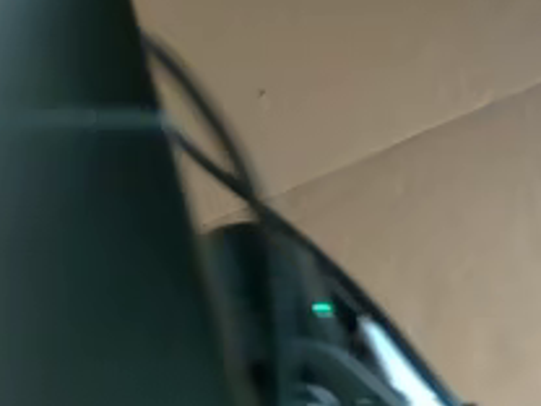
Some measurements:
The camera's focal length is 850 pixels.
the spot at pixel (516, 331) distance to camera:
1052 mm
viewer distance to the spot at pixel (485, 321):
1051 mm
the spot at pixel (474, 269) observed depth:
1044 mm
the spot at pixel (440, 48) to the spot at pixel (331, 63) dist:
118 mm
Euclidean distance the spot at pixel (474, 118) to the spot at pixel (474, 269):
171 mm
the spot at pixel (339, 105) distance to camera:
1025 mm
the spot at pixel (440, 48) camera distance:
1010 mm
the spot at pixel (474, 118) camera distance:
1021 mm
